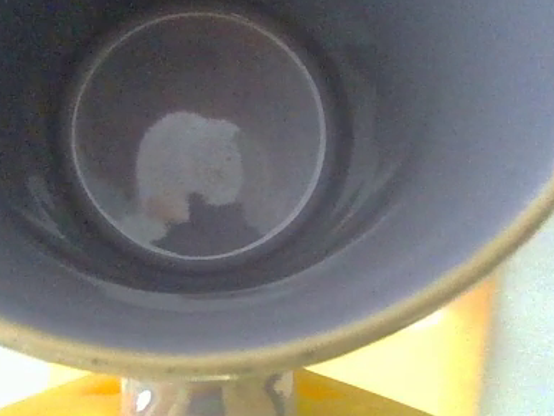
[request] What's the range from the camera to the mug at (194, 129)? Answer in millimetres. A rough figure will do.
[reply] Around 138 mm
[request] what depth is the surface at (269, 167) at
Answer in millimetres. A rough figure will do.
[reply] Around 137 mm
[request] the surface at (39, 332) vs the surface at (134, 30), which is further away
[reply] The surface at (134, 30)
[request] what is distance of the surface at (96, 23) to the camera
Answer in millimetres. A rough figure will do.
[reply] Around 123 mm
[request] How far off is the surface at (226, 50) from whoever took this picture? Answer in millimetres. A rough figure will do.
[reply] Around 134 mm
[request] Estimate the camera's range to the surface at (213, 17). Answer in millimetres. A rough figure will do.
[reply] Around 132 mm
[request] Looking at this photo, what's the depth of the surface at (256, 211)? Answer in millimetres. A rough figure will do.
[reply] Around 137 mm
